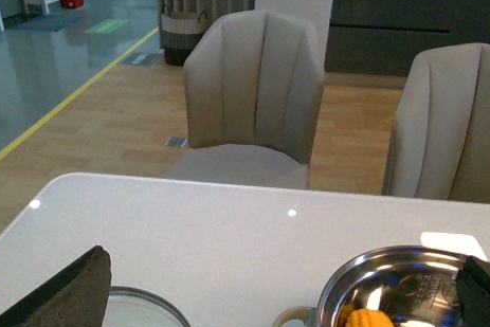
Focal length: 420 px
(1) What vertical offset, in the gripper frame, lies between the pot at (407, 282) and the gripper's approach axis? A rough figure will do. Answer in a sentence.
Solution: Move 236 mm down.
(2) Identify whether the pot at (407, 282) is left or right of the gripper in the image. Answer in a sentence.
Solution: I'm going with right.
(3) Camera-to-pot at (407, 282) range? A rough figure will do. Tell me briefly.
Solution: Depth: 426 mm.
